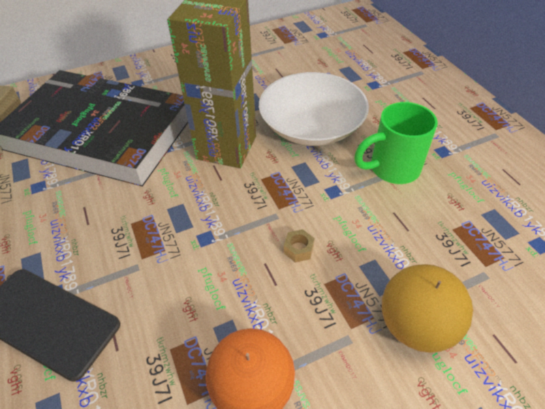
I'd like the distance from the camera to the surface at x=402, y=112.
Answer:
572 mm
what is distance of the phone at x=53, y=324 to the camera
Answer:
453 mm
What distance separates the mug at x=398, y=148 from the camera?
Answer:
537 mm
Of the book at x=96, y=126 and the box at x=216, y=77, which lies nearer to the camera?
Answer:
The box
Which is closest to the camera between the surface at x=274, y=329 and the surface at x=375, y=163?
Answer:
The surface at x=274, y=329
